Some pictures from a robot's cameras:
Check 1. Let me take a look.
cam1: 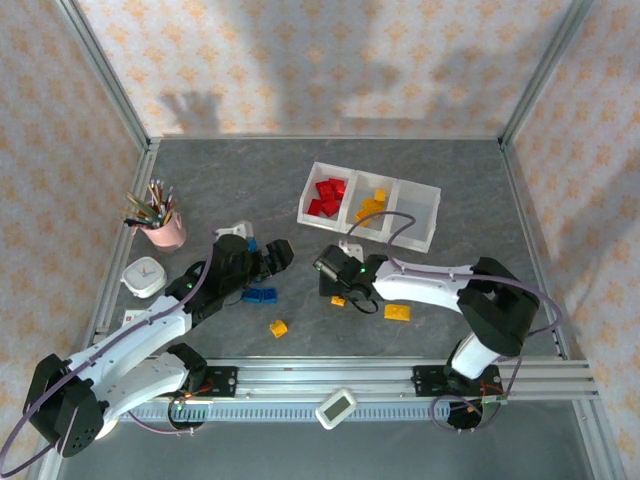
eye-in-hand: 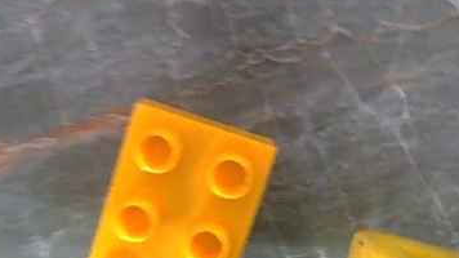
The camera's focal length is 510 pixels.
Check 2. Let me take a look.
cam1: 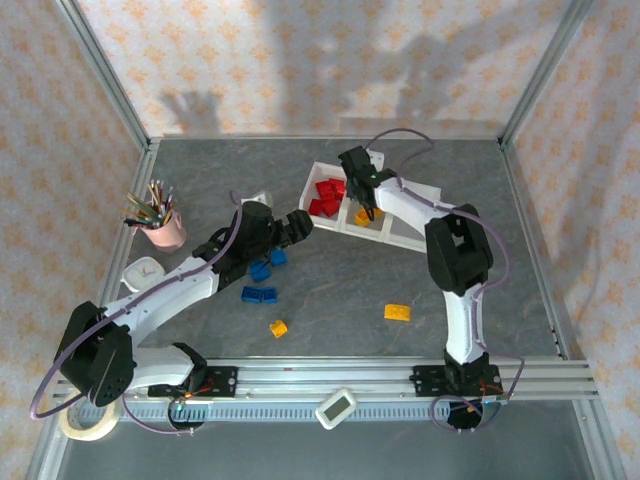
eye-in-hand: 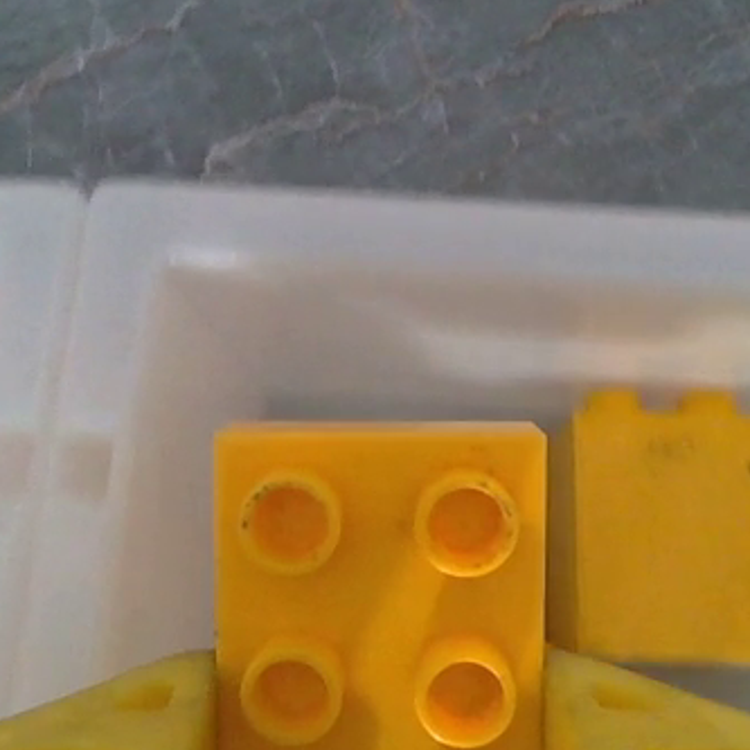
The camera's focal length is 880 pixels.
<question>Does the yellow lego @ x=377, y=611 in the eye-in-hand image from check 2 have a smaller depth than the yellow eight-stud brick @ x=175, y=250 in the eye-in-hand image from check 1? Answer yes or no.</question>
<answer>yes</answer>
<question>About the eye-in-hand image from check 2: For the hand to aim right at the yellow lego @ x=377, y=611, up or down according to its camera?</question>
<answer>up</answer>
